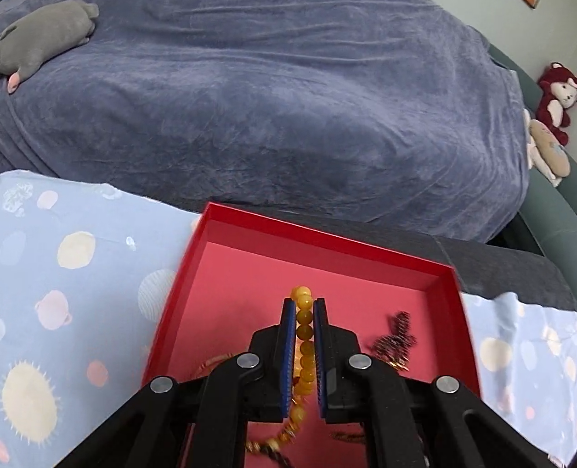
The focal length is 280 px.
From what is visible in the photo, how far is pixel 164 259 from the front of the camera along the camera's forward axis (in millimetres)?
232

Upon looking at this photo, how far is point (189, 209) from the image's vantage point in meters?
0.286

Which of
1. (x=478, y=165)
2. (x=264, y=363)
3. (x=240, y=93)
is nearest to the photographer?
(x=264, y=363)

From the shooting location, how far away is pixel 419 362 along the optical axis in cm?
22.5

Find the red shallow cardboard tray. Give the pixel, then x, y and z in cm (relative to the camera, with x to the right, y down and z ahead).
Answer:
[326,237], at (3.2, 0.3, 23.8)

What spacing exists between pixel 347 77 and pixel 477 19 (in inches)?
44.59

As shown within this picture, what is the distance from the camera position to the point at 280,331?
9.6cm

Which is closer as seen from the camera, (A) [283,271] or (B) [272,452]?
(B) [272,452]

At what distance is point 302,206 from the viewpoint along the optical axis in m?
0.816

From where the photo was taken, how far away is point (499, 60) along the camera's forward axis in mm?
1054

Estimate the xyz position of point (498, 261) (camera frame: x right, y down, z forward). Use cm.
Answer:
(34.5, 4.7, 37.1)

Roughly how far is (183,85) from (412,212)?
0.768 meters

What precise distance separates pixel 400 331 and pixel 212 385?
214 mm

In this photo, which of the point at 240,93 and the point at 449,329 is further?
the point at 240,93

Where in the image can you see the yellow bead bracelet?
(303, 334)

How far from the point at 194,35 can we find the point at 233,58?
0.734 feet

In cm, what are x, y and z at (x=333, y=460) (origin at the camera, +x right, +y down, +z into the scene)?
(3.0, 16.6, 15.5)

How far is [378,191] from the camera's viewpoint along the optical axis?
787 millimetres

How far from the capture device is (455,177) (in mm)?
784
